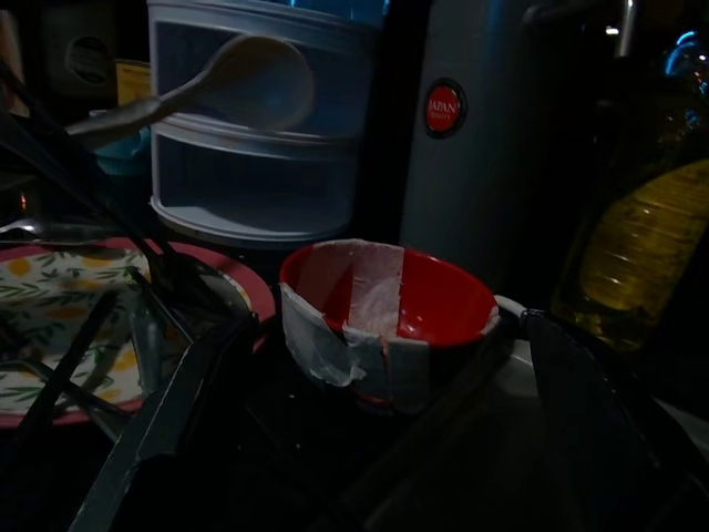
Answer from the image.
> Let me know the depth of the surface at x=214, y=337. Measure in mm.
Somewhere near 88 mm.
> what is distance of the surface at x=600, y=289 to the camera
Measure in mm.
It's about 388 mm away.
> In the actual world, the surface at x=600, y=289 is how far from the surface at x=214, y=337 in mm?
approx 386 mm
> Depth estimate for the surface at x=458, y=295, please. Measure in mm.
That's 291 mm.
